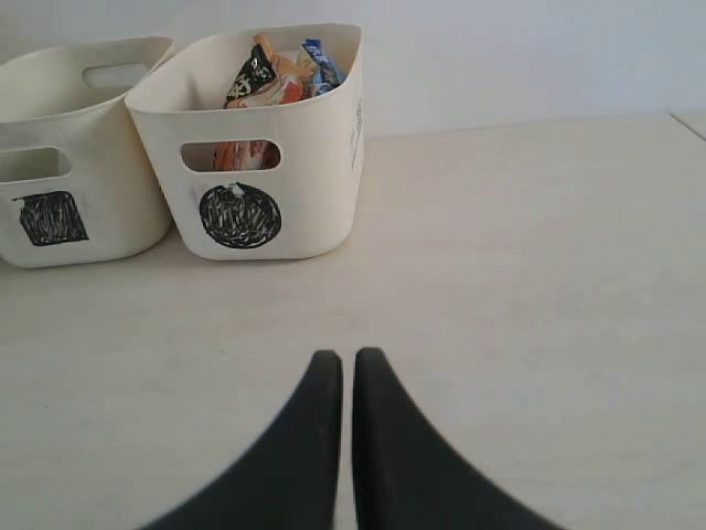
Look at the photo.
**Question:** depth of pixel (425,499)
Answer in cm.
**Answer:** 6.6

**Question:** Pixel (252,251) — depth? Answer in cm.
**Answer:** 47.1

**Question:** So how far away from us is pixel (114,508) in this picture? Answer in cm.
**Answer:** 30.1

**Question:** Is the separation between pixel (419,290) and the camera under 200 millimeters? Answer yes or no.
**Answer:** no

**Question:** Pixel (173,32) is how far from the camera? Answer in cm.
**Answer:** 62.0

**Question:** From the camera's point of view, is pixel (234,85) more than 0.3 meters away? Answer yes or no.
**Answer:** yes

